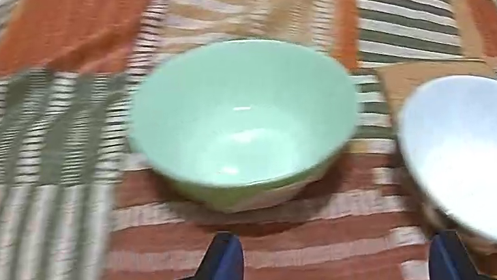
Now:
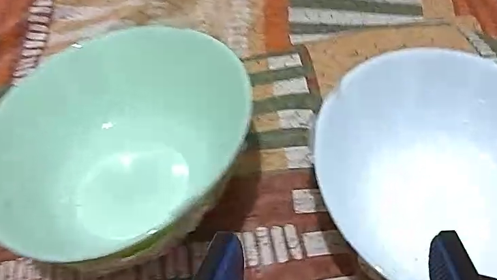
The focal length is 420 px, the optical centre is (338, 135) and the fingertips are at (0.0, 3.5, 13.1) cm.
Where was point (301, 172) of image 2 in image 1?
[381, 156]
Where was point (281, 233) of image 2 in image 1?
[368, 194]
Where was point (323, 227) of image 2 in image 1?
[398, 193]
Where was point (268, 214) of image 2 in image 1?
[358, 181]
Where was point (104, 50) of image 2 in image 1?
[230, 53]
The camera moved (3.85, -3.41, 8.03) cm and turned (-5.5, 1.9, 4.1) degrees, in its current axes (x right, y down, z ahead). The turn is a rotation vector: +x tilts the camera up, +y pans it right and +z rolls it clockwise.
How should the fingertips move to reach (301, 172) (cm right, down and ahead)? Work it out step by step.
Same point in image 1: (381, 156)
Lens distortion: small
Without the rotation = (381, 156) rotated by (5.5, -1.9, -4.1) degrees = (367, 113)
Disparity in x = 367 - 301 = 66 px
Pixels from centre = 367 - 338 = 29 px
Depth = (focal length * move right - pixels from centre * move ahead) / disparity = (420 * 3.85 - 29 * 8.03) / 66 = (1617 - 232.87) / 66 = 1384.13 / 66 = 21.0 cm
Right of the camera = (x - centre x) * depth / focal length = (301 - 338) * 21.0 / 420 = -1.9 cm
Down from the camera = (y - centre y) * depth / focal length = (172 - 135) * 21.0 / 420 = 1.9 cm
Offset = (right, down, depth) - fingertips = (-1.9, 1.9, 21.0) - (0.0, 3.5, 13.1) = (-1.9, -1.6, 7.9) cm
If I closed now, would that point be between the fingertips? no
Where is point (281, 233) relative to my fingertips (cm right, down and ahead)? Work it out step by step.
Same point in image 1: (368, 194)
Lens distortion: small
Without the rotation = (368, 194) rotated by (5.5, -1.9, -4.1) degrees = (356, 151)
Disparity in y = 151 - 233 = -82 px
Pixels from centre = 151 - 135 = 16 px
Depth = (focal length * move down - pixels from centre * move ahead) / disparity = (420 * (-3.41) - 16 * 8.03) / (-82) = (-1432.2 - 128.48) / (-82) = -1560.68 / (-82) = 19.0 cm
Right of the camera = (x - centre x) * depth / focal length = (281 - 338) * 19.0 / 420 = -2.6 cm
Down from the camera = (y - centre y) * depth / focal length = (233 - 135) * 19.0 / 420 = 4.4 cm
Offset = (right, down, depth) - fingertips = (-2.6, 4.4, 19.0) - (0.0, 3.5, 13.1) = (-2.6, 0.9, 5.9) cm
If I closed now, would that point be between the fingertips? no
